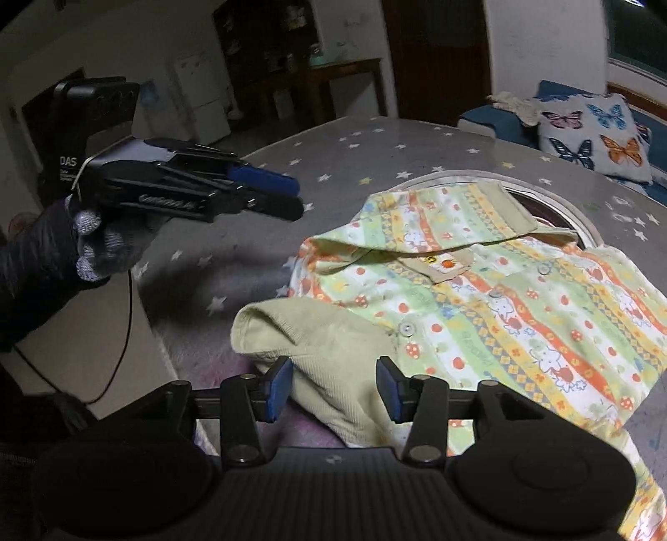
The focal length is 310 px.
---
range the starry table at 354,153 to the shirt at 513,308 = 43.2cm
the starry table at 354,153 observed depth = 54.8cm
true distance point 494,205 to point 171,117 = 458.5cm
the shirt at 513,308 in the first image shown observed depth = 23.1cm
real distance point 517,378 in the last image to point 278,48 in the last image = 426.6cm
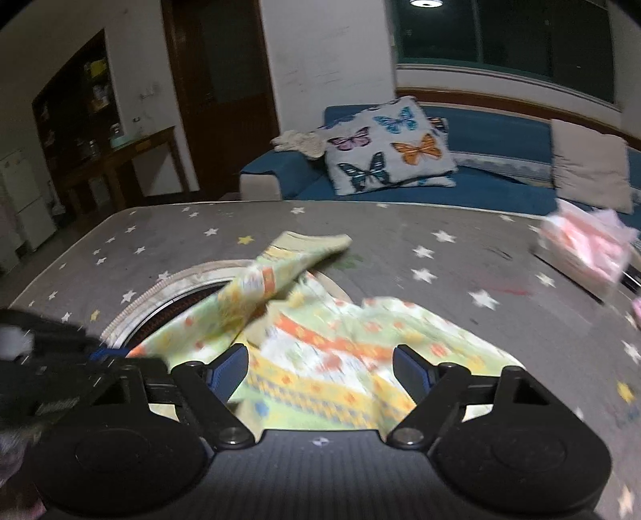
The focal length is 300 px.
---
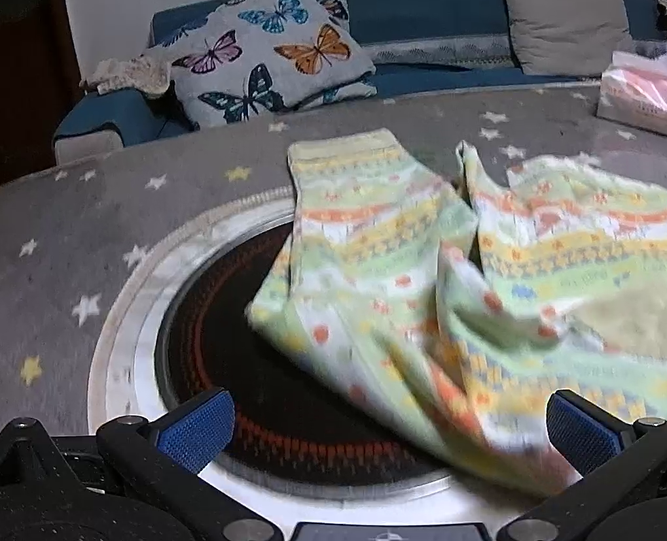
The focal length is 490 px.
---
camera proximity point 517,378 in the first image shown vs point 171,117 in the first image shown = Point 517,378 in the first image shown
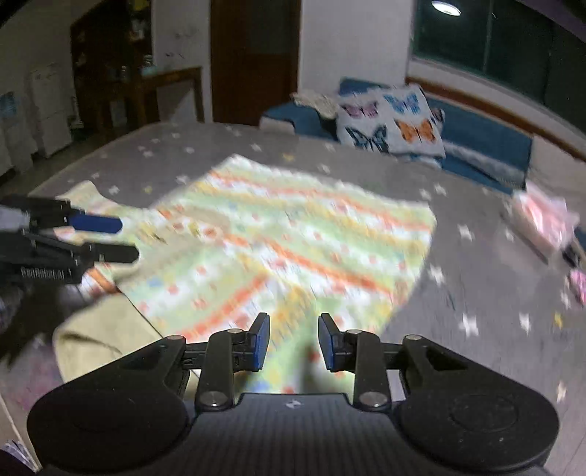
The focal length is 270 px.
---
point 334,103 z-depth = 141.3cm
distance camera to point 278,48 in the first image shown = 301.0cm
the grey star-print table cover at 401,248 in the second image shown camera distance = 35.6cm
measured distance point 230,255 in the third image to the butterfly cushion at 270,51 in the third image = 123.8cm
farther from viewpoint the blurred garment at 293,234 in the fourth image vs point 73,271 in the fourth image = The blurred garment at 293,234 in the fourth image
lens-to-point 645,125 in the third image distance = 44.8cm
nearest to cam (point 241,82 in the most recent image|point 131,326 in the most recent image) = Point 131,326 in the most recent image
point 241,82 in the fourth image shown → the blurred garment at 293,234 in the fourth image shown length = 233.5cm
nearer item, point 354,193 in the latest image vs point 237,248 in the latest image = Point 237,248 in the latest image
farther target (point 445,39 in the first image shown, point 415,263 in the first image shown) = Point 445,39 in the first image shown
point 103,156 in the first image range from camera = 15.6cm
